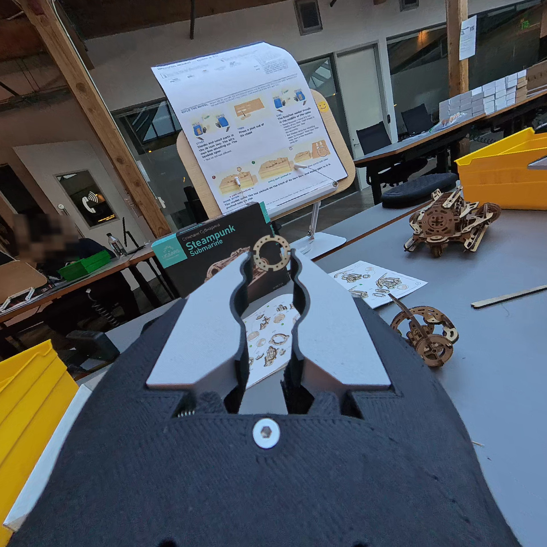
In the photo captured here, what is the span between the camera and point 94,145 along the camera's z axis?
3.588 metres

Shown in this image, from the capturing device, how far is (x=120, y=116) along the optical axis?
333.0 centimetres

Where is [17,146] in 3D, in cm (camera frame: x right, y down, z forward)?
(-365.2, -181.7, 327.8)

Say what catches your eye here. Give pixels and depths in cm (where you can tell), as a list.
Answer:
- small wooden ring (271, 252)
- round wooden sub-assembly (424, 334): 19.5 cm

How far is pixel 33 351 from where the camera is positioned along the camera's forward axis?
1.099 ft

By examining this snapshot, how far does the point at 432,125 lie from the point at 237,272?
14.980ft

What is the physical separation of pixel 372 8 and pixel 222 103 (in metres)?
5.834

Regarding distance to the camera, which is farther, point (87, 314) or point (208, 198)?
point (87, 314)

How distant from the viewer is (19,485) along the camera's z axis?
0.231 meters

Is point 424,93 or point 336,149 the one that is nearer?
point 336,149

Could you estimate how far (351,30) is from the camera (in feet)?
13.032

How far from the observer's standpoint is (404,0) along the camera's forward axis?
4.115m

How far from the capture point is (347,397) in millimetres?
62

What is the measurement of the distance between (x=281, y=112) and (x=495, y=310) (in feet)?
1.630

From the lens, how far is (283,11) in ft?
11.632

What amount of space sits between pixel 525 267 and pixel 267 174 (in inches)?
16.69

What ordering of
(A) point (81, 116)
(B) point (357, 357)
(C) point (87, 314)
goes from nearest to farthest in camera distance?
1. (B) point (357, 357)
2. (C) point (87, 314)
3. (A) point (81, 116)

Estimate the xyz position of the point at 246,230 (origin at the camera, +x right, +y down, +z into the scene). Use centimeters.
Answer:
(-4.8, -7.5, 40.3)
